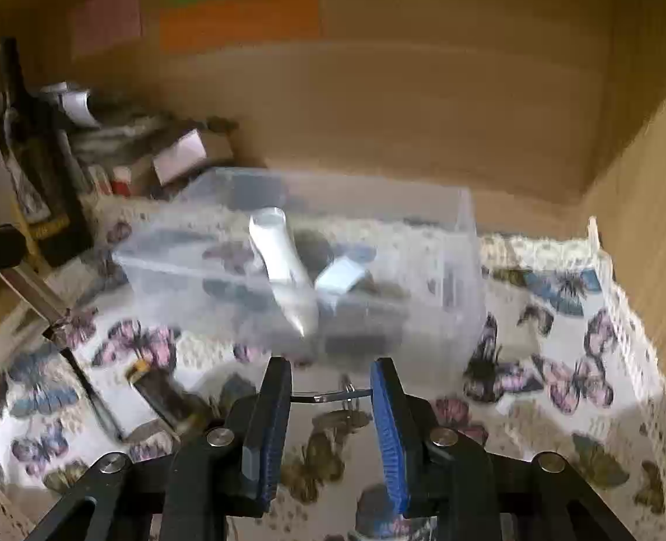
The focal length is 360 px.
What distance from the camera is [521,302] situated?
28.7cm

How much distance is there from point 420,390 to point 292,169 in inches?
12.08

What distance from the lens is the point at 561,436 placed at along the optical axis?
18.5cm

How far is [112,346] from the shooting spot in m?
0.250

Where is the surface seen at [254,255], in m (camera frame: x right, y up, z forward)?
(-0.077, 0.015, 0.349)

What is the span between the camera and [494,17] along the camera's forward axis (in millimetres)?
269

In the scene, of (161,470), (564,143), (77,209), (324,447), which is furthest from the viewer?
(77,209)

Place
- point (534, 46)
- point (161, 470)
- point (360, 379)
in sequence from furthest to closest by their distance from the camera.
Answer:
point (534, 46)
point (360, 379)
point (161, 470)

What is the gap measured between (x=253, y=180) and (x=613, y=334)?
370 mm

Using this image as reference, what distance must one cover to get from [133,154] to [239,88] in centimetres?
14.5

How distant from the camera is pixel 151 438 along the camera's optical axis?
193 mm

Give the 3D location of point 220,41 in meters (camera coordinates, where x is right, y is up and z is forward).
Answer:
(-0.129, 0.269, 0.343)

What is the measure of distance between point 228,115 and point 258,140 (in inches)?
1.99

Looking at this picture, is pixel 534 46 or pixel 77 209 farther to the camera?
pixel 77 209

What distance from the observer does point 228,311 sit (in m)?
0.235

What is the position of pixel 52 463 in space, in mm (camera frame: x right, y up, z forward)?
(-192, -130, 162)

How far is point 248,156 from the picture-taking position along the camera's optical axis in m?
0.429

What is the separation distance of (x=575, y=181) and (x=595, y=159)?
0.040 m

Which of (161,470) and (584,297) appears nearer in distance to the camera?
(161,470)

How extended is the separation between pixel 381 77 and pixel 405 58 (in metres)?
0.035

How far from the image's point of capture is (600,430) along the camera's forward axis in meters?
0.181

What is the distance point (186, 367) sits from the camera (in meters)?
0.240

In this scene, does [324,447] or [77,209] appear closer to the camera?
[324,447]
